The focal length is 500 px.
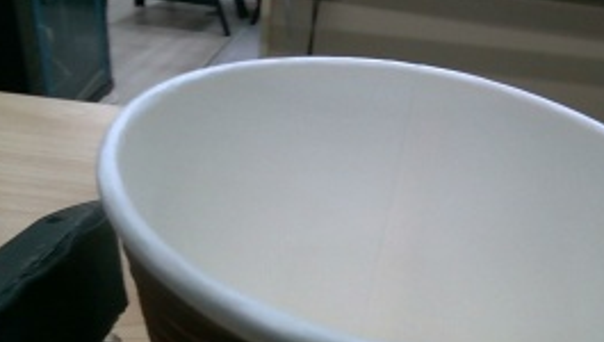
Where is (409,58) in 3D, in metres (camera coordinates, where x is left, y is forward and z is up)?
(-0.302, 1.392, 0.316)

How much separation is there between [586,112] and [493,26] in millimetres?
399

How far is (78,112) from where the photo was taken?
0.34 metres

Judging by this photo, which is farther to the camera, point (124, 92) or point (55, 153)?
point (124, 92)

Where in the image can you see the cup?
[409,258]

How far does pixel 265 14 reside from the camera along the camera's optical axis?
1359mm

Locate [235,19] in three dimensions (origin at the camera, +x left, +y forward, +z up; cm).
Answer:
(44.9, 345.6, 103.8)

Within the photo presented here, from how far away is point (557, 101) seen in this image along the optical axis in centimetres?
141.7

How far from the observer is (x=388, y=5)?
133.0cm

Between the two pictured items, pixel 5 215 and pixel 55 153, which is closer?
pixel 5 215

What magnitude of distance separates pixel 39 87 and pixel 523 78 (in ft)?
4.47

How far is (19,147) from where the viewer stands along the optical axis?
29.0 cm

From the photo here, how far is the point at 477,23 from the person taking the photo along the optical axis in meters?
1.33

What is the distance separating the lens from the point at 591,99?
4.611ft

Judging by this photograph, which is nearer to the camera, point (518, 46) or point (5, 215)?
point (5, 215)

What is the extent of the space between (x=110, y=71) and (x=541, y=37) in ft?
5.32

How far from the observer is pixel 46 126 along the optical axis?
1.034 feet

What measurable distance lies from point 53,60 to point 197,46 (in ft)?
4.36
